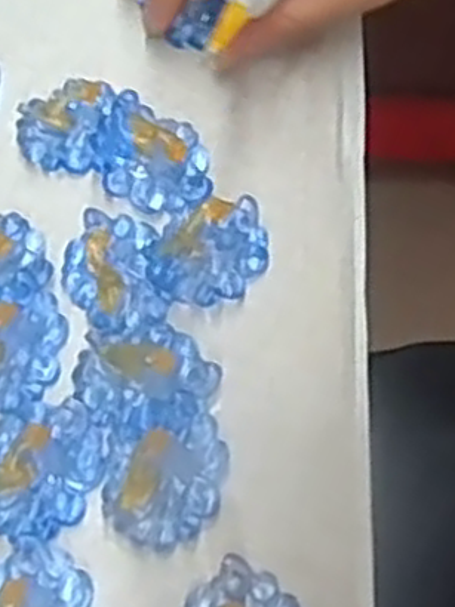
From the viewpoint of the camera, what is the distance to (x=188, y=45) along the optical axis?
1.049ft

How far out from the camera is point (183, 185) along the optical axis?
29.8 centimetres

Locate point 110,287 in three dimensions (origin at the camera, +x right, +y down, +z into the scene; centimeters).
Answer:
(-3.3, -0.5, 28.1)

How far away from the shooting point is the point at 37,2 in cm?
32.5

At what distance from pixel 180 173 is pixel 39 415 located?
0.272 feet

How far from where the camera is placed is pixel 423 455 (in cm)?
36.9

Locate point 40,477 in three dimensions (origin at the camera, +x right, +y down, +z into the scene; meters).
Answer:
(-0.049, 0.045, 0.264)

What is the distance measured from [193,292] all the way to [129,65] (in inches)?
3.28

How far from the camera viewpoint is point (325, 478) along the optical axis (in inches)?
10.68

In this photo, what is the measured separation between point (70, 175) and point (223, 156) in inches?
1.86

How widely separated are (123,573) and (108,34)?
16.7cm

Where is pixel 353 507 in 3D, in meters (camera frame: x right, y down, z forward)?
(0.032, 0.051, 0.269)

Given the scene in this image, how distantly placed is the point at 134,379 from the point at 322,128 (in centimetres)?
9.7

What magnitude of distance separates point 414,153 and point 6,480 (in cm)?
81.4

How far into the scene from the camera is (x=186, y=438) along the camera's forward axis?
265 millimetres

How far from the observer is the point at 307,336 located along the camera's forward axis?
283mm

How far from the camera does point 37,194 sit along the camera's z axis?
29.9 centimetres

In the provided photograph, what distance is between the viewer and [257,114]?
31.0 cm
